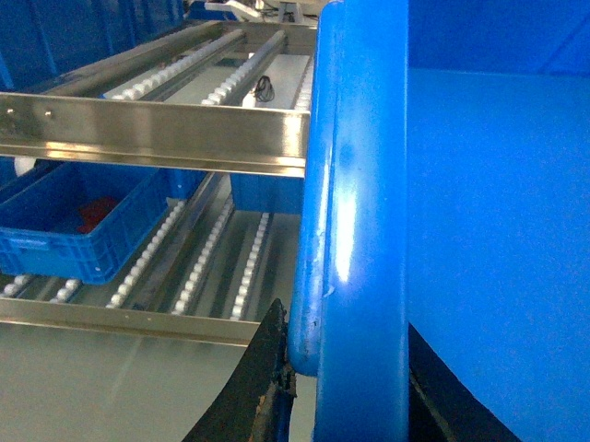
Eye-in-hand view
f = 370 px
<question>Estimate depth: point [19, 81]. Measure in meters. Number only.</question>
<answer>0.573</answer>
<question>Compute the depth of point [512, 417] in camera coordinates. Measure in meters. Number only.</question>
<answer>0.196</answer>
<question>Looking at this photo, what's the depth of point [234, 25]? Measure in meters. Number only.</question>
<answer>1.315</answer>
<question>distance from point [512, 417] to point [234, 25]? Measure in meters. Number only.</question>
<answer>1.434</answer>
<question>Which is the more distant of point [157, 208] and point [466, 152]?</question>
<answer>point [157, 208]</answer>
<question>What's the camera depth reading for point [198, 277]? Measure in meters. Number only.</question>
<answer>1.078</answer>
